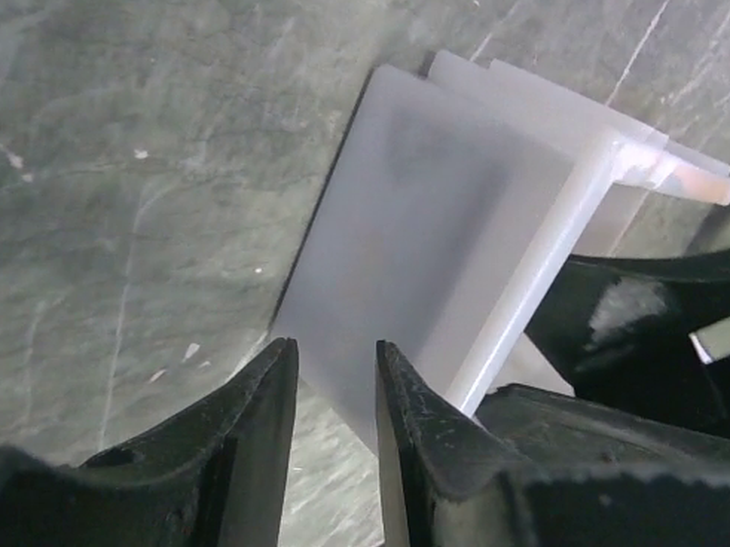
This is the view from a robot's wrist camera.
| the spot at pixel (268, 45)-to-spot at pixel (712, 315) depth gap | 71mm. |
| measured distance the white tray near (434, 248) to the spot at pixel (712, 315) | 129mm. |
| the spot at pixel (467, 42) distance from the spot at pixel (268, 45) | 79mm. |
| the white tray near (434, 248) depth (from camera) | 150mm. |
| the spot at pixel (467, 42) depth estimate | 193mm. |
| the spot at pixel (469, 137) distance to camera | 143mm. |
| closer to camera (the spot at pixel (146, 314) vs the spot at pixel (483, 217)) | The spot at pixel (483, 217). |
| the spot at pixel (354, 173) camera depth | 176mm. |
